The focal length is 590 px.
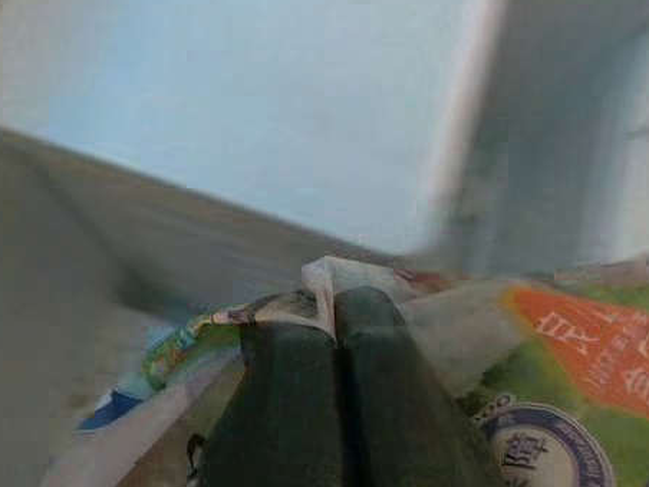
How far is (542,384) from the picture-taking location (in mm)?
81

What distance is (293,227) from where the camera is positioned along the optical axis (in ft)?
0.375

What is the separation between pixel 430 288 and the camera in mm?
109

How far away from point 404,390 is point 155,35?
9.0 cm

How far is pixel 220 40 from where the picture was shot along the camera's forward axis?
0.121 meters

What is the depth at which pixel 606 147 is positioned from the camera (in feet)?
0.942

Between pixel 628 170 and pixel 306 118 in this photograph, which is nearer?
pixel 306 118

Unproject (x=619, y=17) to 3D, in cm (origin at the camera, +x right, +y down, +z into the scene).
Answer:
(13.1, -10.1, 27.1)

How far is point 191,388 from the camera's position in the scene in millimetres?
97

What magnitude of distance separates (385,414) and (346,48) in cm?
8.5

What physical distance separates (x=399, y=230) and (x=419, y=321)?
19 millimetres

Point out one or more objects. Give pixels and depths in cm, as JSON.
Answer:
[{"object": "printed food bag", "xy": [593, 402], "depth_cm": 7.8}]

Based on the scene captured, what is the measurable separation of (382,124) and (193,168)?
0.130 ft

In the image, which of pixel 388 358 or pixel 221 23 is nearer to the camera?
pixel 388 358

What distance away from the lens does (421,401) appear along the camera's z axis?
6.7 cm

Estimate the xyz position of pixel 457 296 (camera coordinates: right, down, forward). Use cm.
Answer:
(2.3, 0.9, 10.3)

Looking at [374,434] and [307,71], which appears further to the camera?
[307,71]

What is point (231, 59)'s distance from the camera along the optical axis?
0.121m
